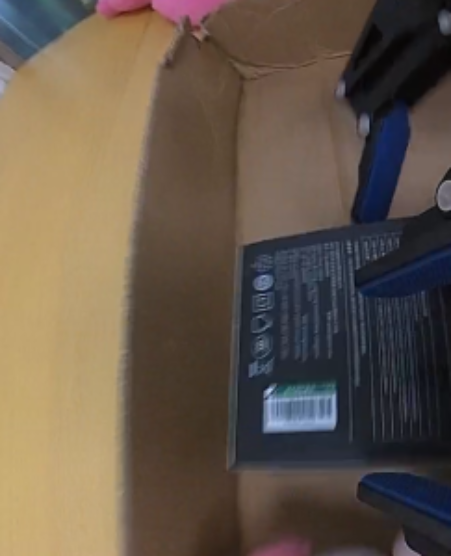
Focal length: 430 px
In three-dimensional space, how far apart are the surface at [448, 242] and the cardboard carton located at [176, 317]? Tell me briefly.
0.141 m or so.
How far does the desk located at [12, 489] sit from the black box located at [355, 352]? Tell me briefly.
That's roughly 0.297 m.
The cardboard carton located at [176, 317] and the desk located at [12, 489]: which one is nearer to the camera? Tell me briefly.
The cardboard carton sits closer.
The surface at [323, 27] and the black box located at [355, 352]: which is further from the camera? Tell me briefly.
The surface at [323, 27] sits farther back.
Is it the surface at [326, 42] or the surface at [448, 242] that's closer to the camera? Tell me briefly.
the surface at [448, 242]
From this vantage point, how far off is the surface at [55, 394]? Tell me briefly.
The depth is 0.298 m.
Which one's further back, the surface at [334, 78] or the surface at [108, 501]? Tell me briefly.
The surface at [334, 78] is more distant.
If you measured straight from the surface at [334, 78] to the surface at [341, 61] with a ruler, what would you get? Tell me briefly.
Just about 0.019 m.
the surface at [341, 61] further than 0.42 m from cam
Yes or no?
no
